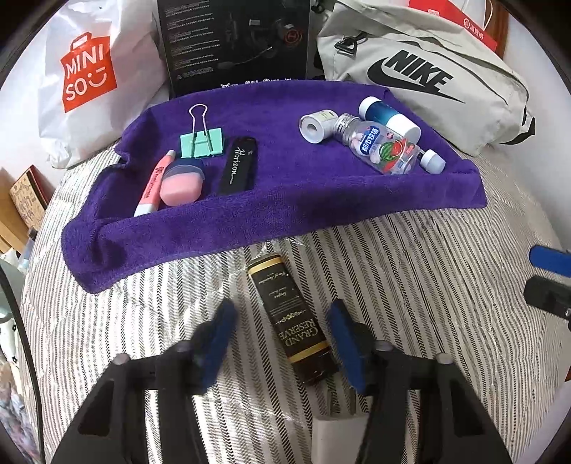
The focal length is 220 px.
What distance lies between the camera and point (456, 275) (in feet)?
0.433

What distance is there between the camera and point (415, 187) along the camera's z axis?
13.5cm

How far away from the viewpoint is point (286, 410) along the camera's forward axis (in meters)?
0.094

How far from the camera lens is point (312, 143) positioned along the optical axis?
0.196 m

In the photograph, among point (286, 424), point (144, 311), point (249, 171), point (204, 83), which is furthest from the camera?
point (204, 83)

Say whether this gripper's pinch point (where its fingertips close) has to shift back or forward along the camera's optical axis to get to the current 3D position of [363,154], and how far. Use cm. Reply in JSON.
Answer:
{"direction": "forward", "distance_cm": 4.2}

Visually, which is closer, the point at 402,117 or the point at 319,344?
the point at 319,344

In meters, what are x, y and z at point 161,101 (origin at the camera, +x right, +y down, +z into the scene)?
(-0.183, -0.221, 0.239)

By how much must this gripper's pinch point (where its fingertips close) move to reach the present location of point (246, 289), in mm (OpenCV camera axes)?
(-22, -9, 0)

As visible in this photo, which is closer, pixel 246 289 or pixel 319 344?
pixel 319 344

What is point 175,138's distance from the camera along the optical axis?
0.678ft

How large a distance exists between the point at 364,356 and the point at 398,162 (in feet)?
0.505

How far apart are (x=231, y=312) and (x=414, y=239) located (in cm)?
14.1

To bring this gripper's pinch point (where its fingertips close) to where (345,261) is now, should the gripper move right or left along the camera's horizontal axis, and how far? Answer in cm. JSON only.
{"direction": "right", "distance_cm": 4.2}

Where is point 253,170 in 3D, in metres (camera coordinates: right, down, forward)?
(-0.024, -0.063, 0.170)

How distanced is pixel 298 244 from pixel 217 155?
0.117 m

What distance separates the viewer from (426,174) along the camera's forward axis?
132mm

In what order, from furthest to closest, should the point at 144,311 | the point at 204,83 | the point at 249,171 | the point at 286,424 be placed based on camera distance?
the point at 204,83
the point at 249,171
the point at 144,311
the point at 286,424

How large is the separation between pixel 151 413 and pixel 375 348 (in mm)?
132

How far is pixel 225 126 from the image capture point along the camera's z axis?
0.703 feet

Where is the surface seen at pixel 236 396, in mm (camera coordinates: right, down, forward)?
(-25, 81, 98)

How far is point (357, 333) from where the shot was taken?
0.088m

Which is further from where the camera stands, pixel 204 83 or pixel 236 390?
pixel 204 83

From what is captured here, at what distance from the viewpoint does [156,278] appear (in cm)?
13.3

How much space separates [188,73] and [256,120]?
0.503 feet

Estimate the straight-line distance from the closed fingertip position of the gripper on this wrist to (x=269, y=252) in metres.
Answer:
0.033

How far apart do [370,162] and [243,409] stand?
0.206 m
